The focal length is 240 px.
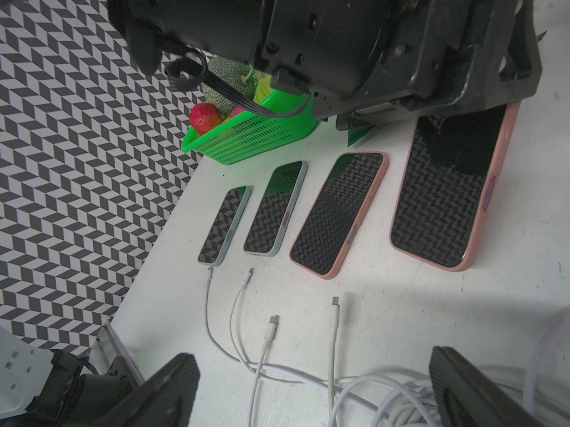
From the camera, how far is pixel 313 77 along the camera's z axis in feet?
0.400

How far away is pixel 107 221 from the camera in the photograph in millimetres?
620

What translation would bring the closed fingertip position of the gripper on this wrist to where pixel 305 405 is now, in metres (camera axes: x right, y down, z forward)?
(0.015, 0.099, 0.105)

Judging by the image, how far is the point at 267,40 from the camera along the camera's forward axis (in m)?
0.106

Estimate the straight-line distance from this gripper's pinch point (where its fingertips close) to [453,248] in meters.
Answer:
0.129

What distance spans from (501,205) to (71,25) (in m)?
0.870

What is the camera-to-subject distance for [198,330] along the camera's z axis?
331mm

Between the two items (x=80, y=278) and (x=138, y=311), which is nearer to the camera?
(x=138, y=311)

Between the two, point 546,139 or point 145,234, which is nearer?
point 546,139

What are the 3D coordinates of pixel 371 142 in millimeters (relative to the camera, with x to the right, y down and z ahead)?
(104, -79, 287)

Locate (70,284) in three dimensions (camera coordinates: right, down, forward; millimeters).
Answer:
(-511, 158, 575)

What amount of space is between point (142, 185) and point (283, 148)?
474 mm

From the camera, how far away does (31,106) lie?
21.05 inches

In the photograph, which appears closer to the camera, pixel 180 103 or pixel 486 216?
pixel 486 216

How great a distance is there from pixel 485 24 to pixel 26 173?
765 mm

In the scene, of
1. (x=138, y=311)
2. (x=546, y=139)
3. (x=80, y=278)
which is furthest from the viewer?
(x=80, y=278)

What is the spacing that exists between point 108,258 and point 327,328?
0.639 metres

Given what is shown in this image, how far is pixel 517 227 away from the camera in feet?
0.524

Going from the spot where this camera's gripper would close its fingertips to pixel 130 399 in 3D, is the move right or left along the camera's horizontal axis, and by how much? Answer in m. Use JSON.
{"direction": "left", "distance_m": 0.048}

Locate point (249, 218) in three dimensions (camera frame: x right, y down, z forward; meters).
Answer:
(-0.055, 0.008, 0.380)

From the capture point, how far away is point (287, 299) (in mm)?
259

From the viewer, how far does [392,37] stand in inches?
4.48

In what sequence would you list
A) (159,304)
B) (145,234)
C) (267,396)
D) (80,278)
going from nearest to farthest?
(267,396) < (159,304) < (80,278) < (145,234)

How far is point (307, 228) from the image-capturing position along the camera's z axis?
276 mm

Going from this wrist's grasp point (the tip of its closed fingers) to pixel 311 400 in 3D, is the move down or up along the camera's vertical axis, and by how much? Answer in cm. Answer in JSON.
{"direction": "down", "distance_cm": 9.3}

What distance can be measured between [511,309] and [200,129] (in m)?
0.577

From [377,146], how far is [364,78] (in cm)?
16.7
